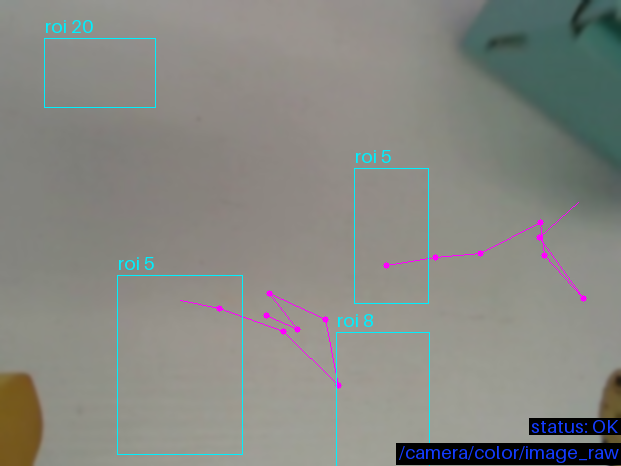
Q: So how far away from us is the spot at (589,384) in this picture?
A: Looking through the camera, the spot at (589,384) is about 0.291 m away.
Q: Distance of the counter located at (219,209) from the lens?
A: The counter located at (219,209) sits 0.225 m from the camera.
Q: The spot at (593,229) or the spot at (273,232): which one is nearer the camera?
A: From the camera's viewpoint, the closer of the spot at (593,229) and the spot at (273,232) is the spot at (273,232).
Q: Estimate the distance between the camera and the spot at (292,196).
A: The depth of the spot at (292,196) is 0.238 m.
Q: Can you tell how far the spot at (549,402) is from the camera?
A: From the viewpoint of this photo, the spot at (549,402) is 0.278 m away.
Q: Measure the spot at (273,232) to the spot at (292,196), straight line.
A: Measured in 3D, the distance from the spot at (273,232) to the spot at (292,196) is 0.018 m.
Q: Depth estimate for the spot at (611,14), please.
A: The spot at (611,14) appears at a camera distance of 0.198 m.
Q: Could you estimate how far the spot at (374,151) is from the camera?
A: Relative to the camera, the spot at (374,151) sits at a depth of 0.259 m.
